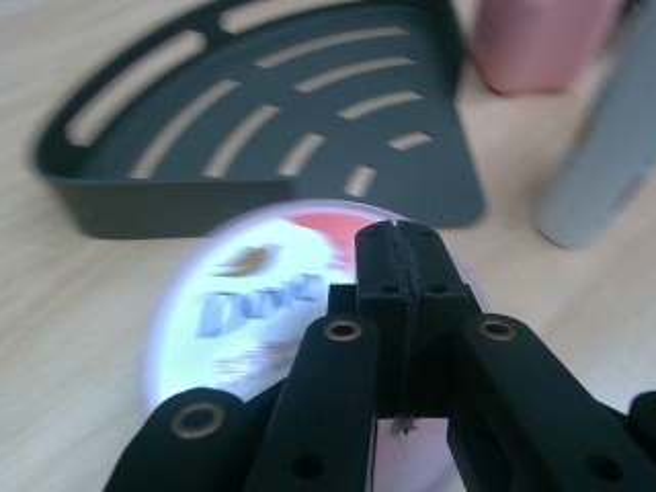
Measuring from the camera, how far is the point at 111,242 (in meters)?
0.231

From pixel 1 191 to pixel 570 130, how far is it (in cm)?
33.8

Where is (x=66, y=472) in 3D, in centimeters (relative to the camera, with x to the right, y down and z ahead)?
(-9.7, 8.4, 16.9)

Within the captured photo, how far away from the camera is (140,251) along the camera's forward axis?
0.746ft

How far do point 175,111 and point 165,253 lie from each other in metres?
0.108

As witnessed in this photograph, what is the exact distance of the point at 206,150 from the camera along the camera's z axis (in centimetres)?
26.6

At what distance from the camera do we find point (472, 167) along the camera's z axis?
25.6 centimetres

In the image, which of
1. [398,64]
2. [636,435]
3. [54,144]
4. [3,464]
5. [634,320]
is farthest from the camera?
[398,64]

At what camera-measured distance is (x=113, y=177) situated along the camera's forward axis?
25.3 cm

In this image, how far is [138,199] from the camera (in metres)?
0.204

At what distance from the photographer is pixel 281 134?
27.4 centimetres

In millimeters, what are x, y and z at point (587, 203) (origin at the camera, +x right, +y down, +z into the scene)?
(120, -19, 198)

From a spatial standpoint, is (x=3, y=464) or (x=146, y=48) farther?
(x=146, y=48)

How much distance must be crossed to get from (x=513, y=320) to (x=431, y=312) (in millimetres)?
14

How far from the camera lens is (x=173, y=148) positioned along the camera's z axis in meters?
0.268

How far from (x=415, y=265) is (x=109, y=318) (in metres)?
0.166

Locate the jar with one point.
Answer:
(249, 302)

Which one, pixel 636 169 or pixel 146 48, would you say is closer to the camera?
pixel 636 169
